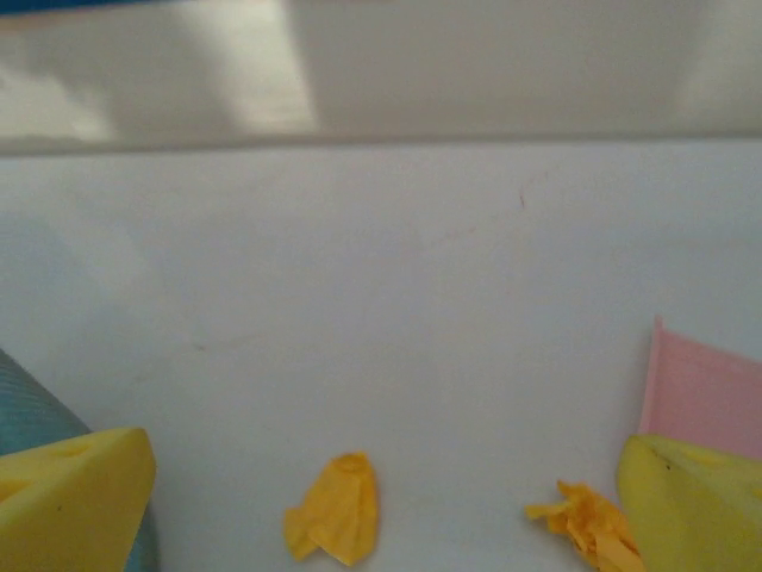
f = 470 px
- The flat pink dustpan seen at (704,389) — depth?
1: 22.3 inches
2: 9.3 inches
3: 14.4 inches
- 2
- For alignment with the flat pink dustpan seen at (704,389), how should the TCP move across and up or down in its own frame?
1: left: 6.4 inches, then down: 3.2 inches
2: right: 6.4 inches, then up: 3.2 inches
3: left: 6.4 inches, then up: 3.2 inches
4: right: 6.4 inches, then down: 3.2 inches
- 4
